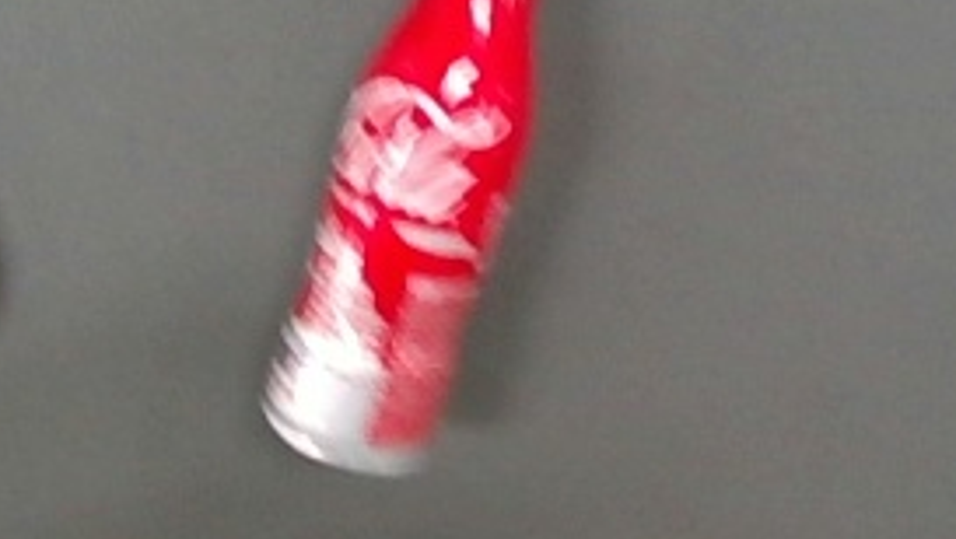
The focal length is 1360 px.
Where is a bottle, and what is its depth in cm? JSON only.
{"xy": [432, 145], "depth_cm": 37.6}
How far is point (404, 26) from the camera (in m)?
0.383
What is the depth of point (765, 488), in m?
0.464
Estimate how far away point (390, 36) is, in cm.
41.4
